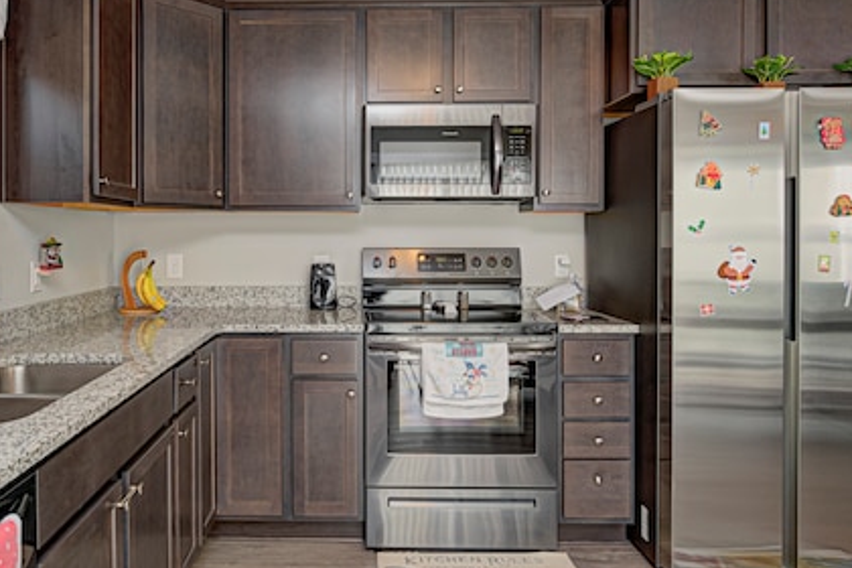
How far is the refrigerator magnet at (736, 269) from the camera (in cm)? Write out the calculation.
Opposite edges: (753, 256), (729, 292)
Real span ~ 16.0 cm
Span in pixels = sqrt((753 - 729)**2 + (292 - 256)**2) = 43 px
Focal length ~ 670 px
Depth = focal length * real span / span in pixels = 670 * 16.0 / 43 = 249.3 cm
